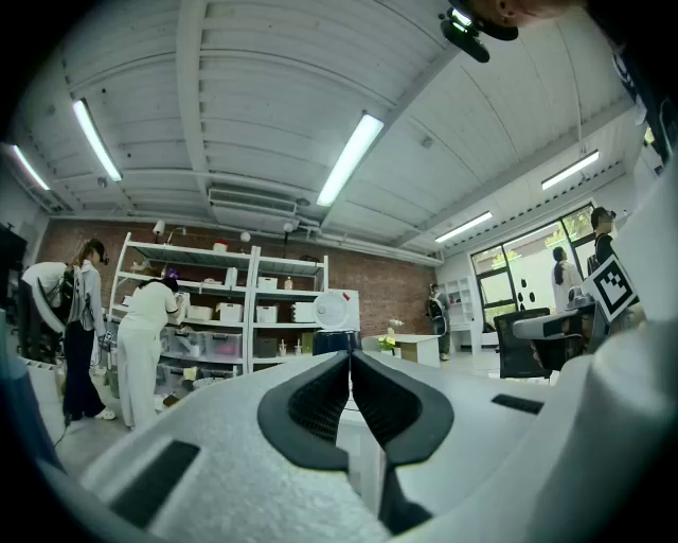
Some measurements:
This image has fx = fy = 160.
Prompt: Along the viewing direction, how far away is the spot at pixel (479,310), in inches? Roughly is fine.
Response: 132

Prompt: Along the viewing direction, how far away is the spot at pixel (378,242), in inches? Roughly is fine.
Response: 149

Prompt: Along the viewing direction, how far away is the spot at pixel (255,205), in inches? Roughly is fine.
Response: 78

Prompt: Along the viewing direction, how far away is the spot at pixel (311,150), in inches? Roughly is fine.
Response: 61

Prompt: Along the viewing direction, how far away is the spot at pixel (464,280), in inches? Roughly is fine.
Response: 143

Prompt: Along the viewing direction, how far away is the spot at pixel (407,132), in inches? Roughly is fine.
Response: 52

